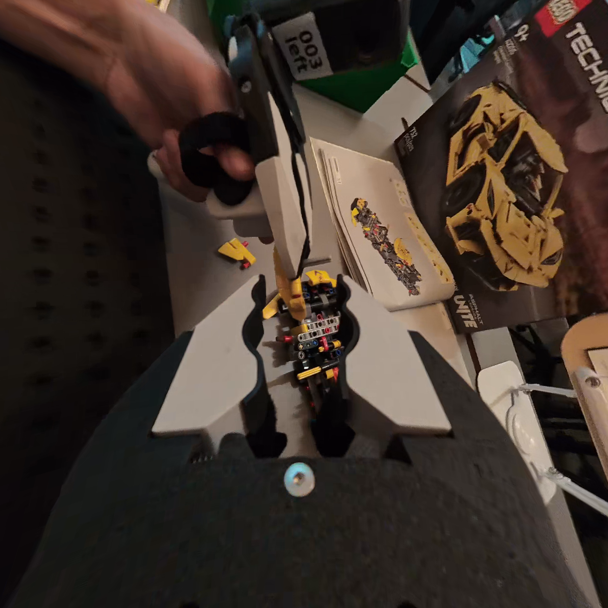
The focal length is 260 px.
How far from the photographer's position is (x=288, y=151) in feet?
0.504

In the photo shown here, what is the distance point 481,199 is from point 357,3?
33.7cm

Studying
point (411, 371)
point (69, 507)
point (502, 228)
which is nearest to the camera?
point (69, 507)

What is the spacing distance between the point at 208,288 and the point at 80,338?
9.8cm

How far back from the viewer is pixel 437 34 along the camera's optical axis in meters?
0.899

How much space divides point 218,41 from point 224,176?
30.6 cm

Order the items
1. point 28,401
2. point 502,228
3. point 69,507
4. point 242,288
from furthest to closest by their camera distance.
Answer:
point 502,228 → point 28,401 → point 242,288 → point 69,507

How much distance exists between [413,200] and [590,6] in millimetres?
262

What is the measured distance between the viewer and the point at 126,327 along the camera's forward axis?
0.175m

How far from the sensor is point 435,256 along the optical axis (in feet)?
1.361

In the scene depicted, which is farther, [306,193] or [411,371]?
[306,193]

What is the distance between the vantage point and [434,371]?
7.7cm

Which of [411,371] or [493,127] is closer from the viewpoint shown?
[411,371]

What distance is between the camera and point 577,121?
0.301 meters

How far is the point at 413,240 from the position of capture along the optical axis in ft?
1.361

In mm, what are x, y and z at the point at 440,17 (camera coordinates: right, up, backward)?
(436, 918, -817)

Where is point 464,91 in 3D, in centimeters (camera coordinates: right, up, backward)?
(24.5, 32.5, -39.1)

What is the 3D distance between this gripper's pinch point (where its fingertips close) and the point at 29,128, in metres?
0.214

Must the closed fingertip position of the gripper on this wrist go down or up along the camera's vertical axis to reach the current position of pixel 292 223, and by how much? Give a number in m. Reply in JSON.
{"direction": "up", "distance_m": 0.030}

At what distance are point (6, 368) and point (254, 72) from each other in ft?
0.666

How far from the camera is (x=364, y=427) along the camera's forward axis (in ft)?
0.228

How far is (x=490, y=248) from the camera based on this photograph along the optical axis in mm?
378

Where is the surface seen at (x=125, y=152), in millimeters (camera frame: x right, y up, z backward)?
(-145, 123, -207)

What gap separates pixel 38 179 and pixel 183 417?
0.210 metres

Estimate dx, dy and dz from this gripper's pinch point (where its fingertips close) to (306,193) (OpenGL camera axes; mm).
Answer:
(2, 63, -28)

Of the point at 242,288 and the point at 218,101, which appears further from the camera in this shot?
the point at 218,101

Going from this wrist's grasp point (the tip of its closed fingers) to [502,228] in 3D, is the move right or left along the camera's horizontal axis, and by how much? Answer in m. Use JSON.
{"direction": "right", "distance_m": 0.285}
